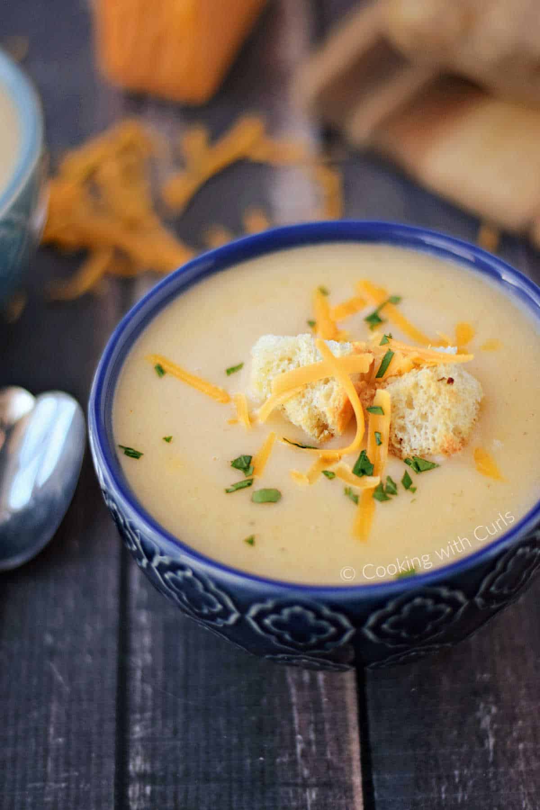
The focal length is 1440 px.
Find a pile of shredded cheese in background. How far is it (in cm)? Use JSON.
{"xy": [129, 202], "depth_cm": 56.4}
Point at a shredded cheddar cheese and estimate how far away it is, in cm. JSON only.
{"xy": [320, 372], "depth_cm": 35.7}
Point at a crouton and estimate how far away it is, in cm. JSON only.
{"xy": [316, 396], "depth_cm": 35.9}
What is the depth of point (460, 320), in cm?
39.2
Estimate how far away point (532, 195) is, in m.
0.526
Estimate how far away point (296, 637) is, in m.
0.338
